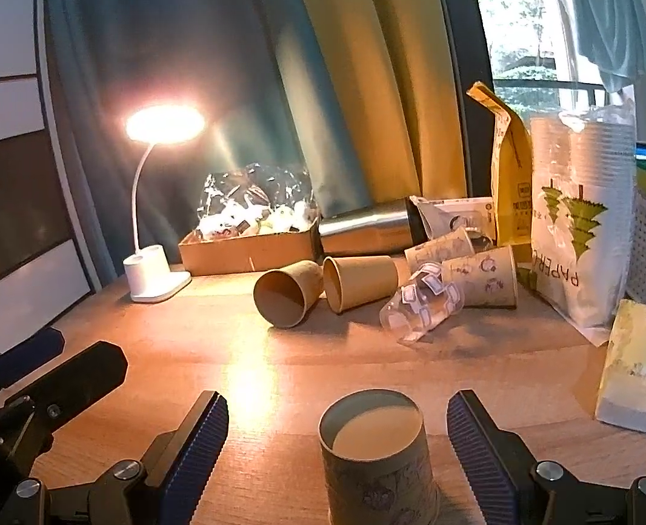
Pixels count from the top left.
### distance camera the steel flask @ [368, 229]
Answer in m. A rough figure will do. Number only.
0.59

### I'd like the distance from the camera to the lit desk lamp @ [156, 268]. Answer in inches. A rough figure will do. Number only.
25

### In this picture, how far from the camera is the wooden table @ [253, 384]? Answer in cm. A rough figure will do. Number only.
34

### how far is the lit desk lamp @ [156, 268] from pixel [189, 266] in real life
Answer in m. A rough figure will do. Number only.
0.06

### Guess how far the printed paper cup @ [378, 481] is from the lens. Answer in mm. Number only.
150

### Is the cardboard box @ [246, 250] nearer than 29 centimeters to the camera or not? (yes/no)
No.

